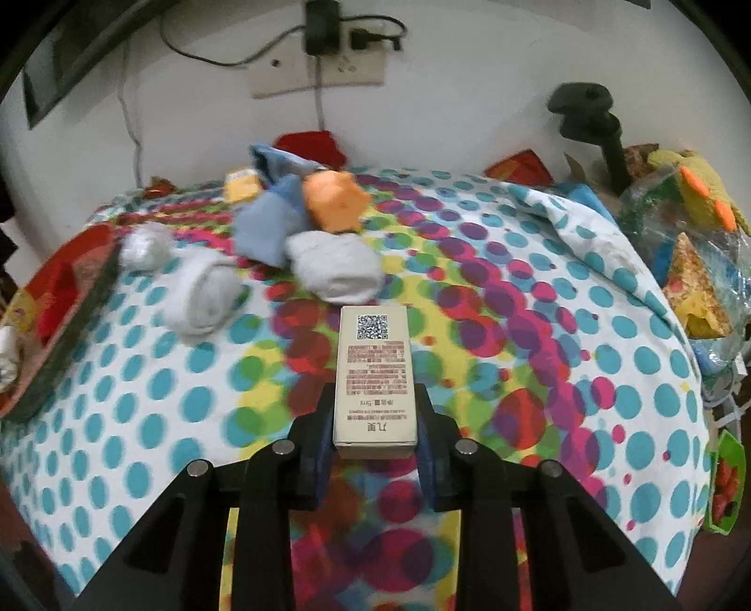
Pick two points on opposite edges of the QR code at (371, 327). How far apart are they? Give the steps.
Actual size ≈ 1.2 cm
Opposite edges: (357, 327), (387, 327)
Size in pixels = 387 − 357 = 30 px
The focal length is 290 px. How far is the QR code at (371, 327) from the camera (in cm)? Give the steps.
Depth = focal length × actual size / size in pixels = 290 × 1.2 / 30 = 11.6 cm
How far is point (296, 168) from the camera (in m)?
0.222
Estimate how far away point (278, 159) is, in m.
0.201
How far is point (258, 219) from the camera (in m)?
0.189
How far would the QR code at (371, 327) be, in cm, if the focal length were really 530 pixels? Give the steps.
Depth = focal length × actual size / size in pixels = 530 × 1.2 / 30 = 21.2 cm
